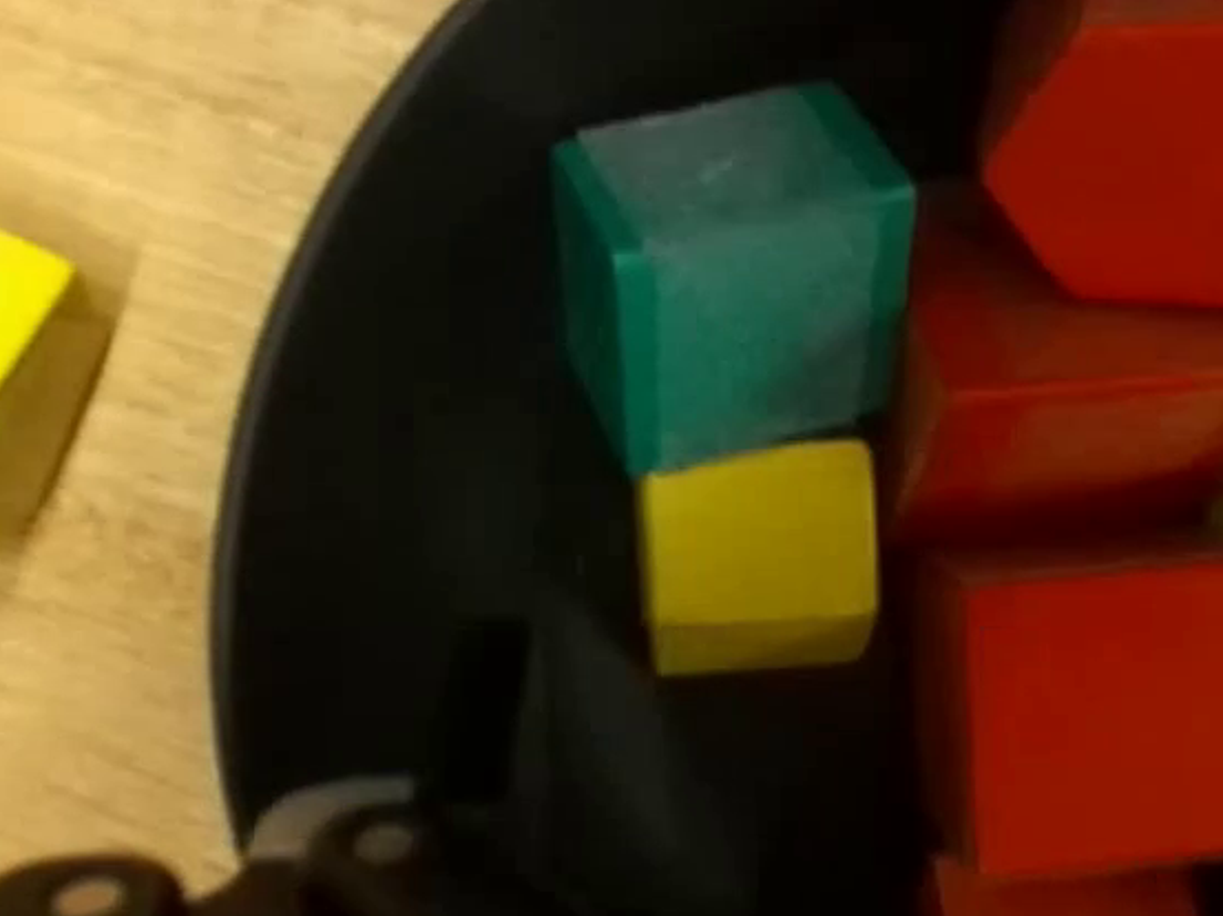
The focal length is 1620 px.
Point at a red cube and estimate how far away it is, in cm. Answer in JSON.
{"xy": [1106, 715], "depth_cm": 18.1}
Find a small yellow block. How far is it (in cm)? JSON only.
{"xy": [761, 560], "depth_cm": 19.1}
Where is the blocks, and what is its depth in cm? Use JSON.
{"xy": [1084, 428], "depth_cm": 17.8}
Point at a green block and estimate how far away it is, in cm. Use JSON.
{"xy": [741, 282], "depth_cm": 17.1}
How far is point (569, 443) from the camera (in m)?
0.20
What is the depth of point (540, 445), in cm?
20.0
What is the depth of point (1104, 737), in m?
0.18
